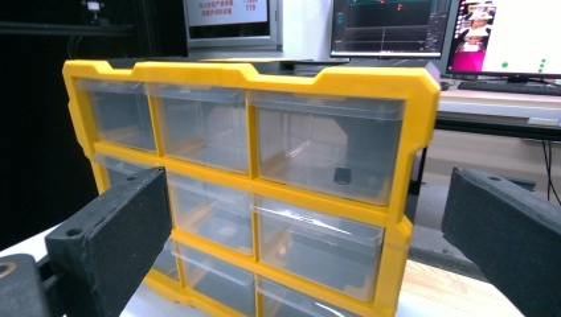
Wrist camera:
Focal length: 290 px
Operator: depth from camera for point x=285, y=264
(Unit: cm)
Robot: ~28 centimeters
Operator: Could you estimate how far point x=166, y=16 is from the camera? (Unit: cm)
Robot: ~141 centimeters
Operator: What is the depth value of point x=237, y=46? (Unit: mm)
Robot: ~1494 millimeters
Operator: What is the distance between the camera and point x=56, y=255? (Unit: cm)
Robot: ~6 centimeters
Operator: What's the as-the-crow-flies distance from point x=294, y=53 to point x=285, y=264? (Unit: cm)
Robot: ~127 centimeters
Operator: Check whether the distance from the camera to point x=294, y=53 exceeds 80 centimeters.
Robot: yes
